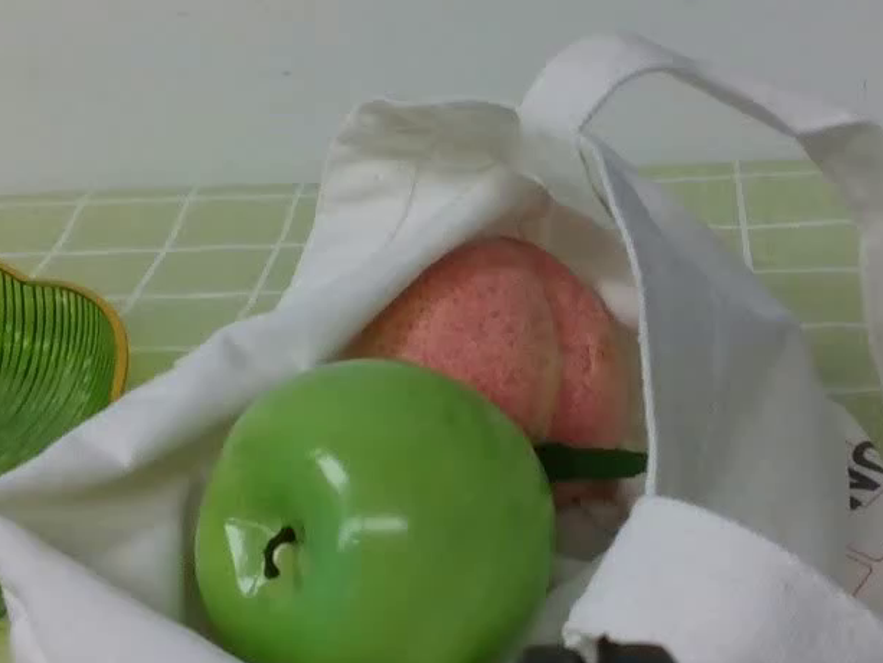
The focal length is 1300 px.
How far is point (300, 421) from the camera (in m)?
0.288
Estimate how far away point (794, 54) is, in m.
0.556
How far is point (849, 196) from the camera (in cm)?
35.1
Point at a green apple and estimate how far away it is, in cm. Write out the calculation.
Location: (379, 506)
Edges: (217, 463), (538, 606)
Apparent size = √((538 − 217)² + (606 − 463)²) = 351 px
Real size ≈ 7.9 cm
Distance from the camera = focal length × real size / apparent size = 1300 × 7.9 / 351 = 29.3 cm
